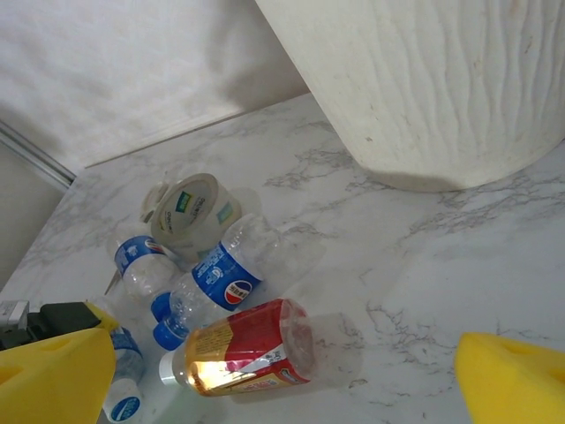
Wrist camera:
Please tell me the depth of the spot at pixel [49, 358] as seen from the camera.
7.3 centimetres.
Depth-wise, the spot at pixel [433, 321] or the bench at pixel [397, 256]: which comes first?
The spot at pixel [433, 321].
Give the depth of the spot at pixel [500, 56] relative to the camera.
20.1 centimetres.
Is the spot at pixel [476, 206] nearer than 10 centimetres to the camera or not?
No.
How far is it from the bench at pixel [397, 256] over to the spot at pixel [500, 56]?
16.4 centimetres.
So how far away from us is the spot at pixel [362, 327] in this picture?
27.9 centimetres.
